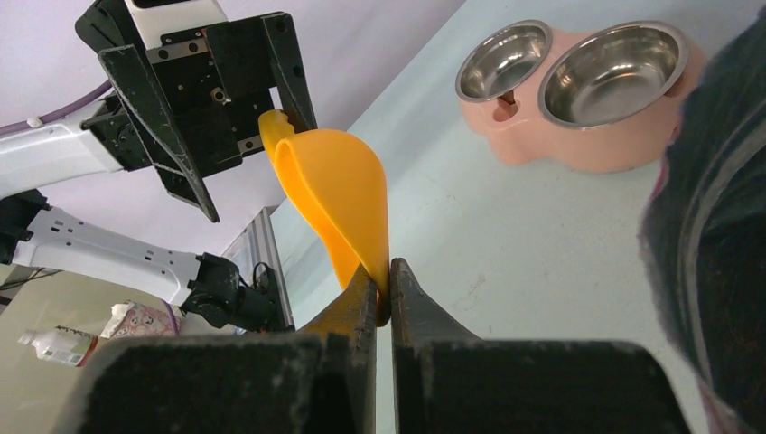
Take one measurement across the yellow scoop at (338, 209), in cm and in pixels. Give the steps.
Physical size ≈ 3.7 cm
Edge pixels: (311, 226), (385, 182)
Size in the image = √((385 - 311)² + (226 - 182)²) = 86 px
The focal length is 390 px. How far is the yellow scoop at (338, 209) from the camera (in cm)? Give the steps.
Depth = focal length × physical size / size in the image = 390 × 3.7 / 86 = 16.8 cm
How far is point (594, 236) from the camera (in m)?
0.364
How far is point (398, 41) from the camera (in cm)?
79.1
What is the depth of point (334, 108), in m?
0.821
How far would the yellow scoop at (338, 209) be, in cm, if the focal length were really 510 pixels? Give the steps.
Depth = focal length × physical size / size in the image = 510 × 3.7 / 86 = 21.9 cm
